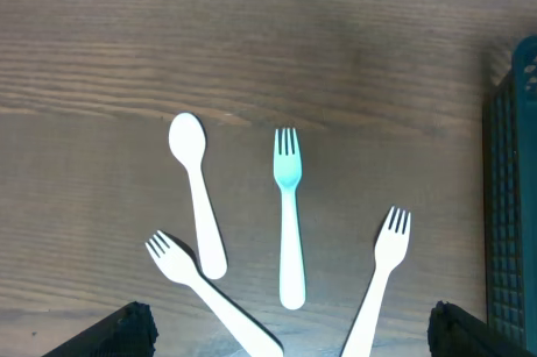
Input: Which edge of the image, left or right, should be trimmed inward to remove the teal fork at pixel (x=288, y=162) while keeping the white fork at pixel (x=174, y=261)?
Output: Right.
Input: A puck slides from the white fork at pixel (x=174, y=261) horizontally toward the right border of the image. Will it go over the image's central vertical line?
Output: Yes.
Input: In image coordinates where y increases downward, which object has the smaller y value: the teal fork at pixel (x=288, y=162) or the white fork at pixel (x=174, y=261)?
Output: The teal fork.
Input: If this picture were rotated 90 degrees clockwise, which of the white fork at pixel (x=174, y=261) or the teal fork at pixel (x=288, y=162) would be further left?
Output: The white fork.
